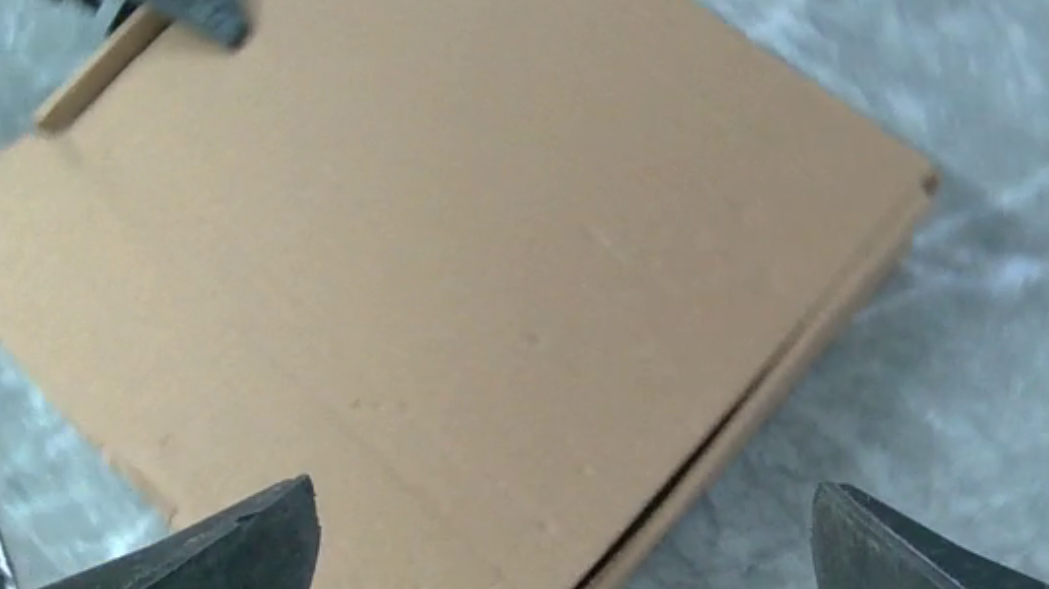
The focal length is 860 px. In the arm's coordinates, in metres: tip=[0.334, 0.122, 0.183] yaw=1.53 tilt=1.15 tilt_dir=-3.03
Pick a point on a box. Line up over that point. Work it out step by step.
Box: pixel (444, 253)
Going straight down, the gripper lands at: (733, 567)
Gap right in the picture ≈ -0.078 m
Gap up in the picture ≈ 0.099 m
Picture right, in the arm's axes = (cos(yaw), sin(yaw)) = (cos(1.53), sin(1.53)) = (0.041, 0.999)
Picture up, in the arm's axes = (-sin(yaw), cos(yaw)) = (-0.999, 0.041)
Move = gap right × picture right + gap up × picture up = -0.078 × (0.041, 0.999) + 0.099 × (-0.999, 0.041) = (-0.102, -0.074) m
Goal = tip + move = (0.334, 0.122) + (-0.102, -0.074) = (0.232, 0.048) m
Length of the move = √((-0.102)² + (-0.074)²) = 0.126 m
Lined up before moving (within 0.02 m)? 0.126 ≥ 0.02, so no
